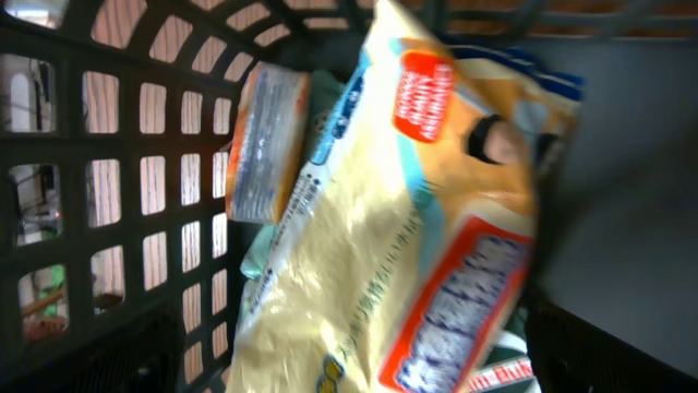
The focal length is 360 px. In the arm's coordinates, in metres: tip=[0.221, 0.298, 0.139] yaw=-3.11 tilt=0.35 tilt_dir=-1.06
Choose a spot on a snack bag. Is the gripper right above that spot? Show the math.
Snack bag: at (390, 282)
Going straight down, the gripper lands at: (373, 252)
Error right in the picture ≈ 0.009 m
Error up in the picture ≈ -0.011 m
Picture right, in the arm's axes = (cos(yaw), sin(yaw)) = (cos(-3.11), sin(-3.11)) = (-1.000, -0.032)
Picture up, in the arm's axes = (-sin(yaw), cos(yaw)) = (0.032, -1.000)
Move = error right × picture right + error up × picture up = 0.009 × (-1.000, -0.032) + (-0.011) × (0.032, -1.000) = (-0.009, 0.011) m
Goal = tip + move = (0.221, 0.298) + (-0.009, 0.011) = (0.212, 0.309) m
Length of the move = √((-0.009)² + 0.011²) = 0.014 m
Lined up (within 0.02 m)? 0.014 < 0.02, so yes
